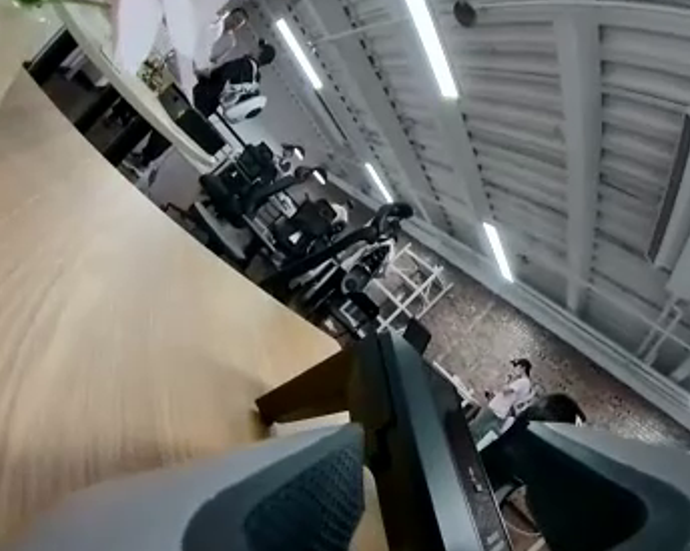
Input: How far back is pixel (x=448, y=227) relative to pixel (x=502, y=119), as seen by the camera in cm? Return JSON.
Output: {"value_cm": 250}
Input: What depth does the camera see pixel (x=309, y=311) at in cm? Return JSON.
Output: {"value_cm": 388}
Input: Need depth of pixel (x=564, y=215) from the camera. Report lengths in cm. Return JSON.
Output: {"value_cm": 260}
Input: Say the depth of pixel (x=674, y=337). Report lengths in cm. Return JSON.
Output: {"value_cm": 169}
Input: Tell me the distance between the camera and pixel (x=562, y=193). Report lengths in cm. Return JSON.
Output: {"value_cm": 241}
Input: Tell me the distance between the camera and pixel (x=488, y=61). Report lengths in cm. Return JSON.
Output: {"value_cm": 212}
